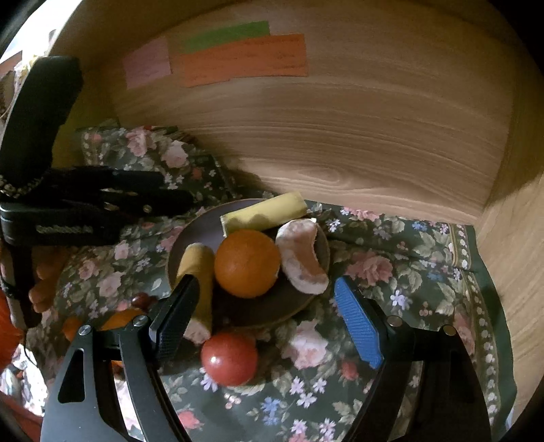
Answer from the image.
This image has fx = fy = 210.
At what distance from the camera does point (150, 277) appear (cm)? Approx. 23.4 cm.
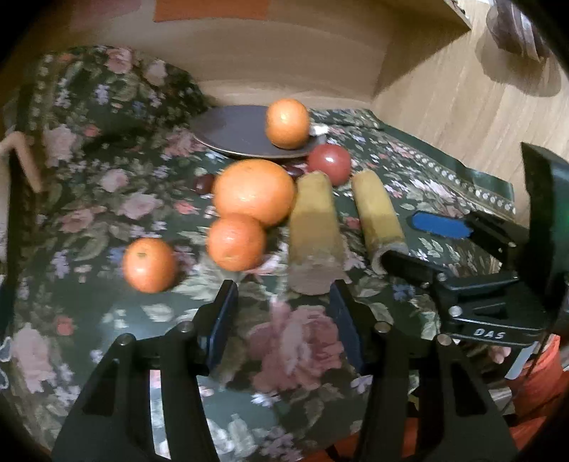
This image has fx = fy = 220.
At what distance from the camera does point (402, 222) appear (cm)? Approx. 20.1 cm.
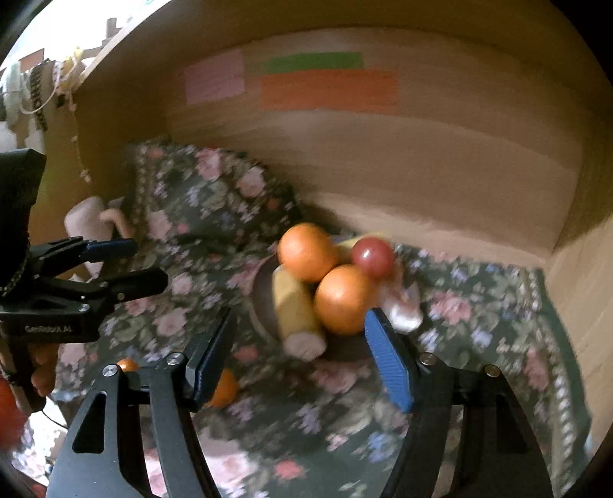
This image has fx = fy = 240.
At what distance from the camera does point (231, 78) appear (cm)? Approx. 29.7 cm.
